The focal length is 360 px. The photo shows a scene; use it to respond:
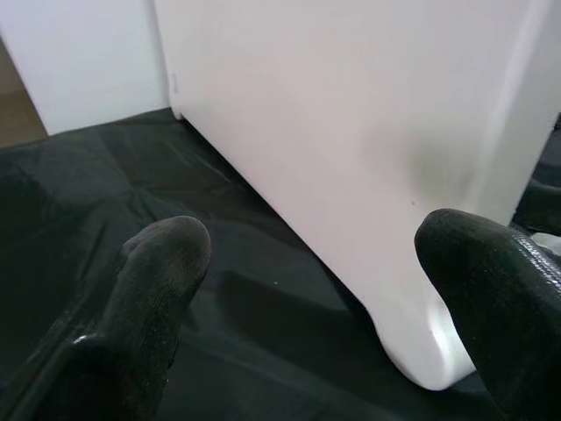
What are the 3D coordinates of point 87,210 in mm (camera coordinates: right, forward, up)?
(-194, 349, -1)

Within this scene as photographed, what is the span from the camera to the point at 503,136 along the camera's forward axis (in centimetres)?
12.0

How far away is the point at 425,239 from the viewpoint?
9.8 cm

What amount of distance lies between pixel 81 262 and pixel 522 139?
12.17 inches

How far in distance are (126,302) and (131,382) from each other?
14 mm

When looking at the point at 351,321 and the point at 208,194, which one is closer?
the point at 351,321

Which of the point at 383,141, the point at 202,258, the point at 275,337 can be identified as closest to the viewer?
the point at 202,258

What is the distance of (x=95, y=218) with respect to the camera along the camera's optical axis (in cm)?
33.8

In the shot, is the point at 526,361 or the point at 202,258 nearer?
the point at 526,361

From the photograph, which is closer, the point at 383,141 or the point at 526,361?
the point at 526,361

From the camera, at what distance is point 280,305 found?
253 mm

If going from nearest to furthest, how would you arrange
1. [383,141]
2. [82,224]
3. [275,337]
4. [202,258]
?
[202,258], [383,141], [275,337], [82,224]

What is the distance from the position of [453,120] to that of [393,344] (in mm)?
140

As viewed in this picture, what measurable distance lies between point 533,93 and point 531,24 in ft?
0.070

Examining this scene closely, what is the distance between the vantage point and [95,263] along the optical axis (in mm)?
290

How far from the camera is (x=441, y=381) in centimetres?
18.6

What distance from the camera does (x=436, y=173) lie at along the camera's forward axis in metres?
0.141

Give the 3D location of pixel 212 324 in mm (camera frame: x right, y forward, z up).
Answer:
(-49, 240, -77)

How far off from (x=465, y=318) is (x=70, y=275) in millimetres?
291

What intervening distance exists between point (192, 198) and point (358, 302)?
19.3 cm

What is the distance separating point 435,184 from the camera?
143mm

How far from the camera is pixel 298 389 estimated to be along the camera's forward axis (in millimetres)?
204

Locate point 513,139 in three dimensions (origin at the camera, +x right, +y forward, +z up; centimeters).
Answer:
(7.9, 12.2, 2.4)
